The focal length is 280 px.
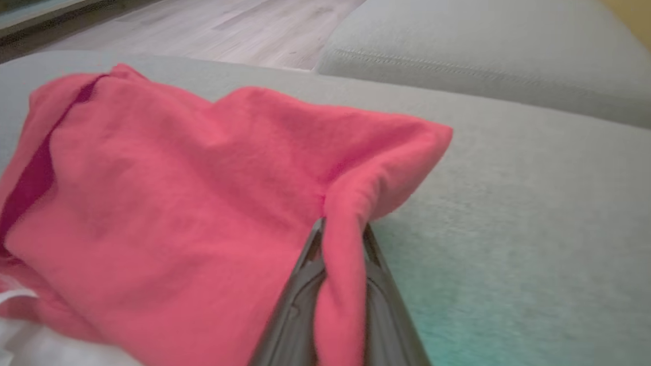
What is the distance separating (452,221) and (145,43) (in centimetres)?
180.8

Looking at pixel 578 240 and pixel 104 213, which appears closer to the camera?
pixel 104 213

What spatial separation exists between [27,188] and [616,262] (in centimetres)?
27.5

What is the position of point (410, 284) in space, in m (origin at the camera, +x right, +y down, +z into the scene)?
(0.038, 0.045, 0.122)

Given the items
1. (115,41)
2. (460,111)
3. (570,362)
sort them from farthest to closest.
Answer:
1. (115,41)
2. (460,111)
3. (570,362)

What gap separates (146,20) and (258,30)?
0.76 metres

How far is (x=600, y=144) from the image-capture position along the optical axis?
209 mm

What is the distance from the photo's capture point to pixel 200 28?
160.5 centimetres

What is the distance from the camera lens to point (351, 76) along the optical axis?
0.46 m

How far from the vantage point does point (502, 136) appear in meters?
0.21

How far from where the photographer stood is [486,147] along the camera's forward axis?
0.20 metres

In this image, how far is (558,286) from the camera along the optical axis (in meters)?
0.12

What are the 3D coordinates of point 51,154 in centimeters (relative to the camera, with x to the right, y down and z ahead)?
(-11.3, -1.2, 11.9)

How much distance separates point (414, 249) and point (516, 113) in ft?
0.64

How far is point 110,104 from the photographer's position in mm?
127

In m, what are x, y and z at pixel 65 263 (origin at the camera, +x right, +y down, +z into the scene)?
(-0.098, 0.030, 0.105)

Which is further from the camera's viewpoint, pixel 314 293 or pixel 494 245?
pixel 494 245

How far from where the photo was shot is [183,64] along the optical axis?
34.6cm

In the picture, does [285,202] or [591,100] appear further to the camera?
[591,100]

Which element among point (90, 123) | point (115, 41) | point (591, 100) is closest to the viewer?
point (90, 123)

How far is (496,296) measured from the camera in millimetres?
117

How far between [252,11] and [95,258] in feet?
6.68

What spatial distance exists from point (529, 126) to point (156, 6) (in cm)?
245.0
